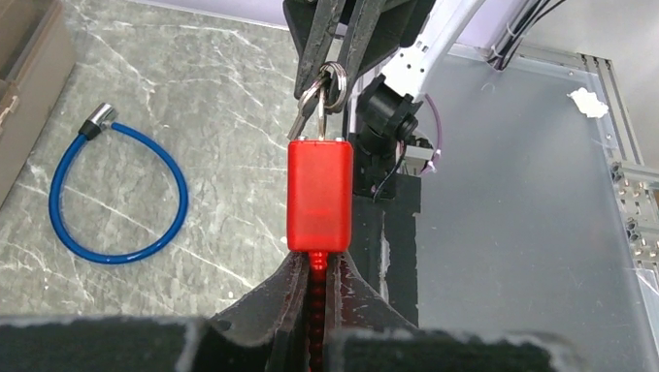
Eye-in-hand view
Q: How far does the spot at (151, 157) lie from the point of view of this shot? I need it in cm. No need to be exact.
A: 64 centimetres.
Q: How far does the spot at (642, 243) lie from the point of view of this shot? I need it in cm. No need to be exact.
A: 70 centimetres.
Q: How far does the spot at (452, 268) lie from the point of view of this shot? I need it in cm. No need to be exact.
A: 62 centimetres.
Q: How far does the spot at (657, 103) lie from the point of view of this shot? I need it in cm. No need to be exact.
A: 110 centimetres.
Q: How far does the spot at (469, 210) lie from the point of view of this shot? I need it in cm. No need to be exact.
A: 68 centimetres.
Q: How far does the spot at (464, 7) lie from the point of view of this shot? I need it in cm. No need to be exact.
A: 50 centimetres.
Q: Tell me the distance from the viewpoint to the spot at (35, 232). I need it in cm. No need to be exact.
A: 56 centimetres.
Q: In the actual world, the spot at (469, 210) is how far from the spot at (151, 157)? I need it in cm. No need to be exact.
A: 50 centimetres.
